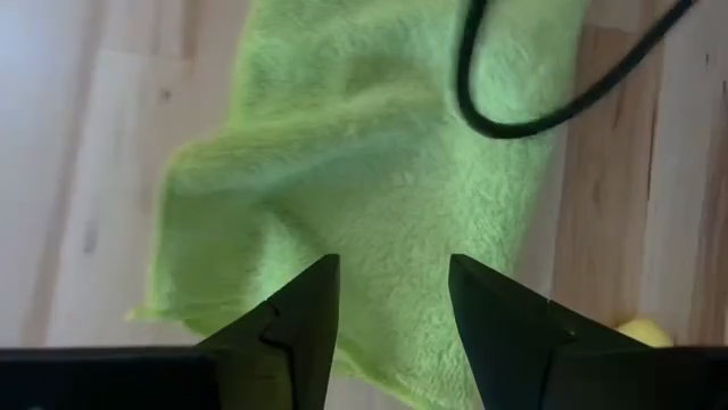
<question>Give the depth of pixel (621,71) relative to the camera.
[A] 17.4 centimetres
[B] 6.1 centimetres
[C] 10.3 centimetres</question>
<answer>A</answer>
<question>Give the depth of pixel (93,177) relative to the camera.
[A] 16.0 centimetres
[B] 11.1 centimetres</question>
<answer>A</answer>
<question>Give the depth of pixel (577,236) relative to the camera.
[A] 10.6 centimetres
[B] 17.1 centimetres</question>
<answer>B</answer>
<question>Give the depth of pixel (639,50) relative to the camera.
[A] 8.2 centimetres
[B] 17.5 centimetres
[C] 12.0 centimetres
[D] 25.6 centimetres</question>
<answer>B</answer>
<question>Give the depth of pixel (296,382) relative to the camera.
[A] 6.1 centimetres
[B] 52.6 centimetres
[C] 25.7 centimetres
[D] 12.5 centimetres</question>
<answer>A</answer>
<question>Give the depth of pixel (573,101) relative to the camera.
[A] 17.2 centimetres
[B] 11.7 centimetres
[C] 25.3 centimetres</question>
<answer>A</answer>
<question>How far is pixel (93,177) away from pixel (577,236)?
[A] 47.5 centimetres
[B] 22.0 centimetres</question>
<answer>B</answer>
